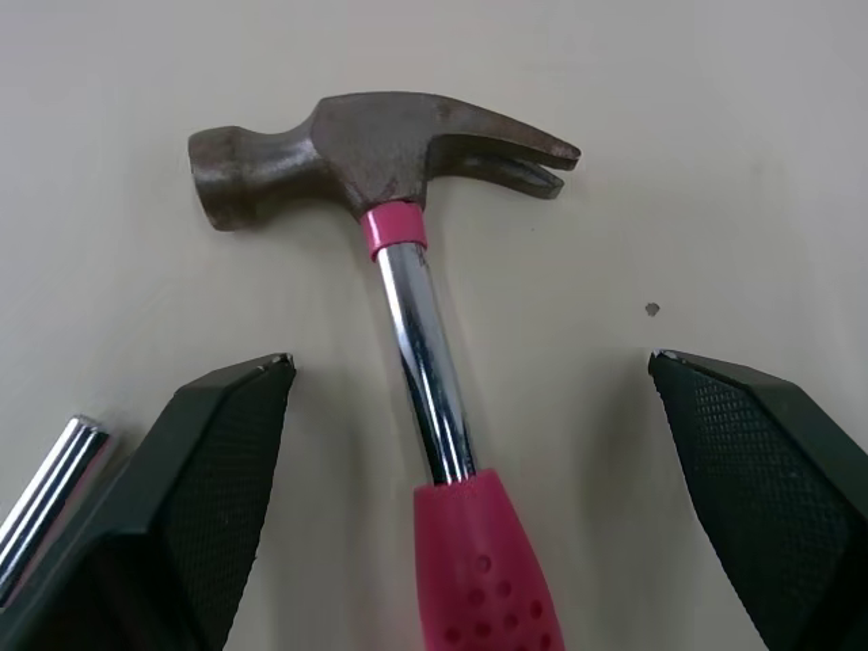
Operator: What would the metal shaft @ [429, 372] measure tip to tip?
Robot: Around 4.6 cm long.
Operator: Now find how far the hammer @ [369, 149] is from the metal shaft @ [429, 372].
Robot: ~4.5 cm
